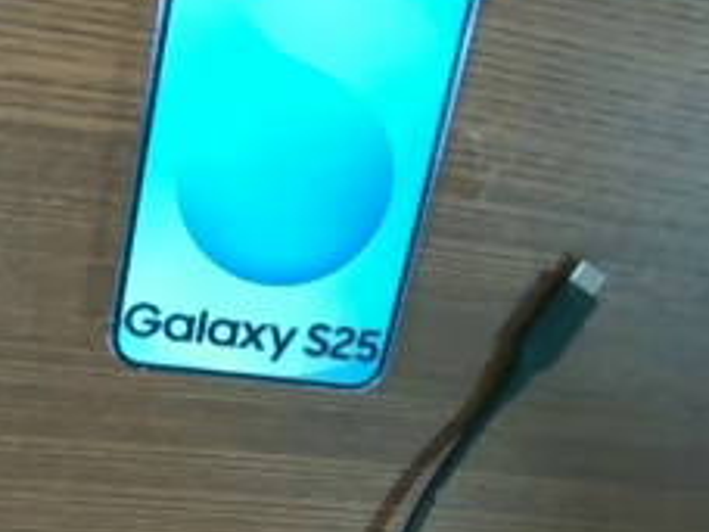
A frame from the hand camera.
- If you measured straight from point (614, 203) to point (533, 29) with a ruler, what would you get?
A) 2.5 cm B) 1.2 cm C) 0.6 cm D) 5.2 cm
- D
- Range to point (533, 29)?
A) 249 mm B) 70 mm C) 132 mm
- A
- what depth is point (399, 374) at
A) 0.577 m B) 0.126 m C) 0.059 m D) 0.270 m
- D
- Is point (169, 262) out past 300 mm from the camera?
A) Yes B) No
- B
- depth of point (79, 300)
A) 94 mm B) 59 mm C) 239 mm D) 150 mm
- C
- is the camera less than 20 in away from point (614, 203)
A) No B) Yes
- B
